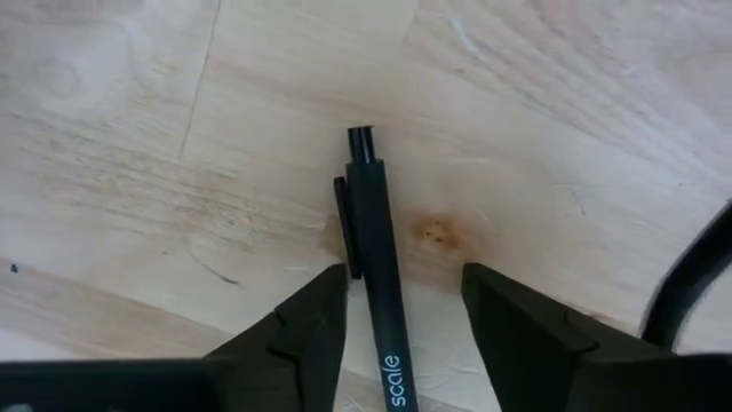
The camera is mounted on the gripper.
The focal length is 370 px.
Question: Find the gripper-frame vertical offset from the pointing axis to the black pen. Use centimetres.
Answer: In the wrist view, the vertical jog that puts the tool tip in line with the black pen is 2.5 centimeters up.

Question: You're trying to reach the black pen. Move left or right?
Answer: Horizontally, the black pen is offset from the gripper to the left.

